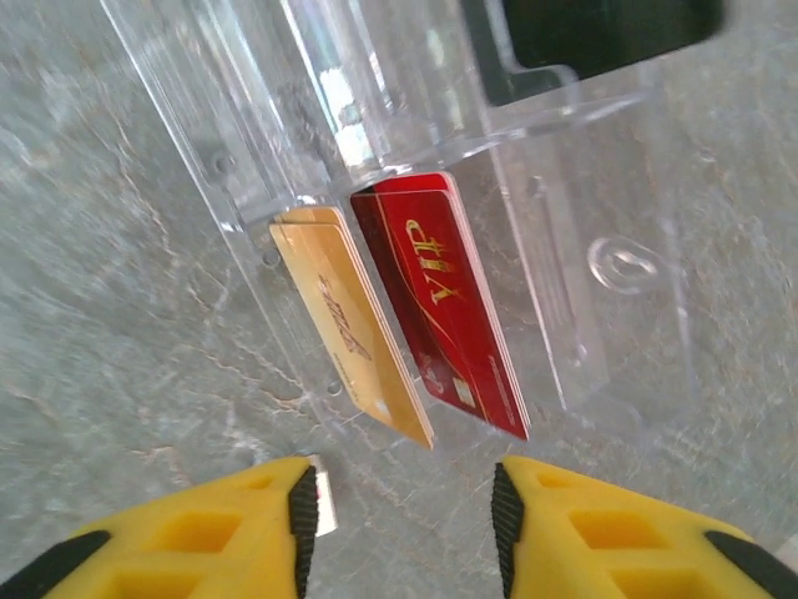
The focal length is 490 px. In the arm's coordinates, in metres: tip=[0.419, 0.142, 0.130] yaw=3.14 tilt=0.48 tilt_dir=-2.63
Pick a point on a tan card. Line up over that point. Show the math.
Tan card: at (337, 293)
Going straight down, the gripper lands at: (288, 327)
Gap right in the picture ≈ 0.010 m
Gap up in the picture ≈ 0.021 m
Picture right, in the arm's axes = (cos(yaw), sin(yaw)) = (cos(3.14), sin(3.14)) = (-1.000, 0.002)
Picture up, in the arm's axes = (-sin(yaw), cos(yaw)) = (-0.002, -1.000)
Move = gap right * picture right + gap up * picture up = 0.010 * (-1.000, 0.002) + 0.021 * (-0.002, -1.000) = (-0.010, -0.021) m
Goal = tip + move = (0.419, 0.142) + (-0.010, -0.021) = (0.409, 0.121) m
Length of the move = sqrt((-0.010)^2 + (-0.021)^2) = 0.023 m
Already lined up (within 0.02 m)? 0.023 >= 0.02, so no
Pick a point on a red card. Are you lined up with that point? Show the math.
Red card: at (414, 224)
Going straight down, the gripper lands at: (288, 327)
Gap right in the picture ≈ 0.028 m
Gap up in the picture ≈ 0.044 m
Picture right, in the arm's axes = (cos(yaw), sin(yaw)) = (cos(3.14), sin(3.14)) = (-1.000, 0.002)
Picture up, in the arm's axes = (-sin(yaw), cos(yaw)) = (-0.002, -1.000)
Move = gap right * picture right + gap up * picture up = 0.028 * (-1.000, 0.002) + 0.044 * (-0.002, -1.000) = (-0.028, -0.044) m
Goal = tip + move = (0.419, 0.142) + (-0.028, -0.044) = (0.391, 0.098) m
Length of the move = sqrt((-0.028)^2 + (-0.044)^2) = 0.052 m
Lined up (within 0.02 m)? 0.052 >= 0.02, so no
